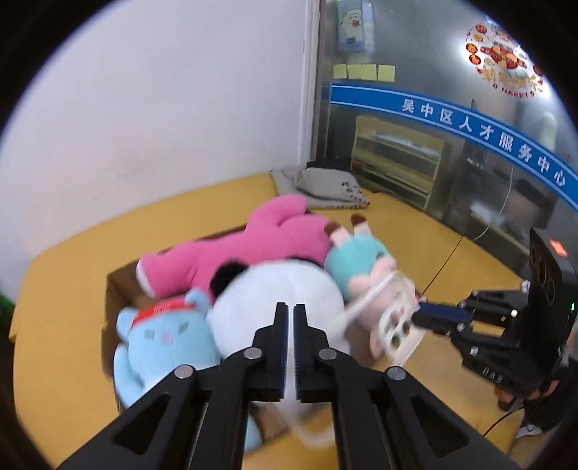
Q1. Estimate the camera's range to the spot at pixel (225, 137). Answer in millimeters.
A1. 742 millimeters from the camera.

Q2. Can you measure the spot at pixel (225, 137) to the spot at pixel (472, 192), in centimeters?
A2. About 92.6 centimeters apart.

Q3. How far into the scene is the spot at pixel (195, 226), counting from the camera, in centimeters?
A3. Depth: 57.5 centimeters.

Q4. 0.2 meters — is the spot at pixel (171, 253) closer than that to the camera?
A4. No

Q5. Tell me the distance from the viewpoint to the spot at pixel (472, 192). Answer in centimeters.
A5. 56.7 centimeters or so.

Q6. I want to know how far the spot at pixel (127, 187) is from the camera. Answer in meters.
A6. Close to 0.597 meters.

